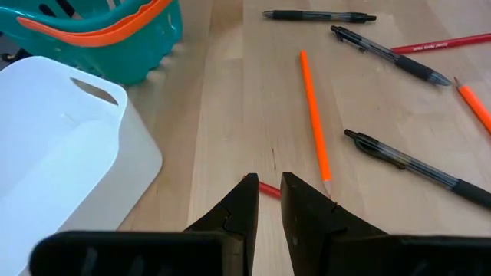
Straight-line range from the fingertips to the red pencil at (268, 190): 10 cm.
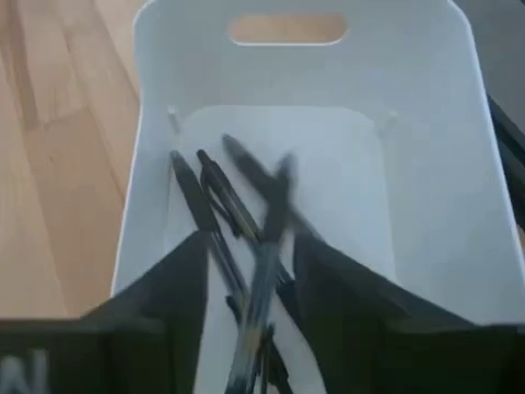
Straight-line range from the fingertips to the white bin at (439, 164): 10 cm.
